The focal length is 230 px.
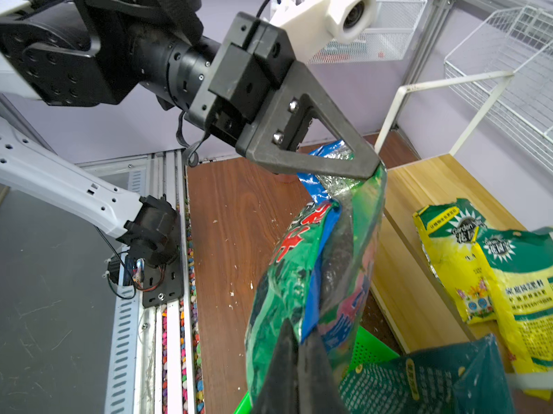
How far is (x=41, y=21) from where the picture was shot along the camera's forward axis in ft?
0.481

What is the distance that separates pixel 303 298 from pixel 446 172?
43.9 centimetres

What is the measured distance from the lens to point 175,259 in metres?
0.514

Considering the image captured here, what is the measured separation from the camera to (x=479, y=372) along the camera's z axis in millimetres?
174

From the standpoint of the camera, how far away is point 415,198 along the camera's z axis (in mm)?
365

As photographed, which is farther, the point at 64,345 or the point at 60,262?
the point at 60,262

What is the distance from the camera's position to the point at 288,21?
14.0cm

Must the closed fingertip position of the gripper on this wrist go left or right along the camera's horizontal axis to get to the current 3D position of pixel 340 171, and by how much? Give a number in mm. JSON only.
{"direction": "right", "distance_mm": 30}

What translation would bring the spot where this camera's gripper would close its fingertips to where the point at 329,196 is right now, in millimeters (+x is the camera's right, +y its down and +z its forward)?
(25, -55, 48)

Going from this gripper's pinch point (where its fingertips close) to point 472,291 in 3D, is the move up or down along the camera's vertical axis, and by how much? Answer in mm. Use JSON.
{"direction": "down", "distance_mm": 44}

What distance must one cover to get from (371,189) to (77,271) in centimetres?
60.0

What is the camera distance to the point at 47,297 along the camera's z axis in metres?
0.478

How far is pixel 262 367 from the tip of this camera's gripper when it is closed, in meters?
0.019

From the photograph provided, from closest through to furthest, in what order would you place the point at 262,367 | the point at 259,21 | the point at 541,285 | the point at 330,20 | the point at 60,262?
the point at 262,367 < the point at 259,21 < the point at 330,20 < the point at 541,285 < the point at 60,262

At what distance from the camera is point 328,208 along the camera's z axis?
0.126 meters

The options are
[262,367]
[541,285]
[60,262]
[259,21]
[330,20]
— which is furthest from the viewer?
[60,262]

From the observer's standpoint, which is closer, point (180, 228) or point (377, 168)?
point (377, 168)

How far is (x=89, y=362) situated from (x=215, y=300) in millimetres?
212

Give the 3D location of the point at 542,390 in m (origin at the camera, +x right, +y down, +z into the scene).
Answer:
(0.254, 0.164, 0.204)

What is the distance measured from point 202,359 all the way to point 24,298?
0.351 meters

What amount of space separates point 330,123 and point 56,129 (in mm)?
720

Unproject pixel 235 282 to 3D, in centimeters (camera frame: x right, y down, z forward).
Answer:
(-8.3, 14.6, 49.9)

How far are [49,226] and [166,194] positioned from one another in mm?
238

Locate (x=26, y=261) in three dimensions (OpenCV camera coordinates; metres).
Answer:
(-0.499, 0.102, 0.513)

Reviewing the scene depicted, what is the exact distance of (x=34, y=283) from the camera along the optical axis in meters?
0.492

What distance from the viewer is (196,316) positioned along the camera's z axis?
0.473 m

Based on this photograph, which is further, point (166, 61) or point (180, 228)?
point (180, 228)
